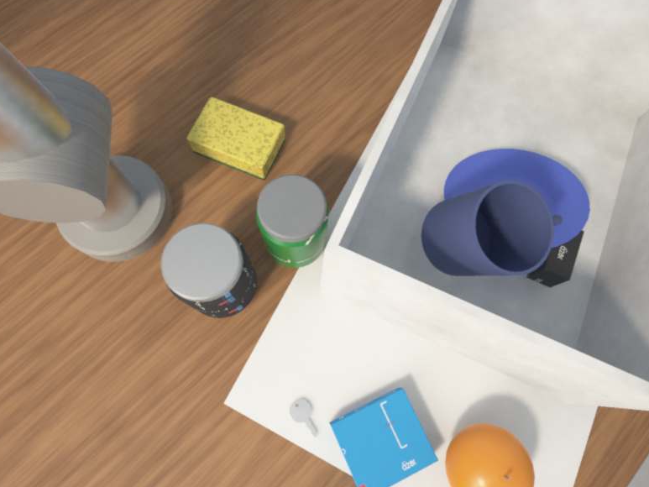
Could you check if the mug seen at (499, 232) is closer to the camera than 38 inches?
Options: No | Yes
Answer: Yes
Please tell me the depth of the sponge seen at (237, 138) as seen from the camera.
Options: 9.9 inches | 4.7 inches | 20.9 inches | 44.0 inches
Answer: 20.9 inches
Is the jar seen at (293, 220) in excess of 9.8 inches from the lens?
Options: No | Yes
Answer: Yes
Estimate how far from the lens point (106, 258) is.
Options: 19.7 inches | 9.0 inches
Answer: 19.7 inches
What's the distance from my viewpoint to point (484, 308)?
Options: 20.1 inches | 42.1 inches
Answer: 20.1 inches
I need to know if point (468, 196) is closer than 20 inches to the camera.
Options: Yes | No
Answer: Yes
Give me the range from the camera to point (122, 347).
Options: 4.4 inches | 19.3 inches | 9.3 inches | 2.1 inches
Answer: 19.3 inches
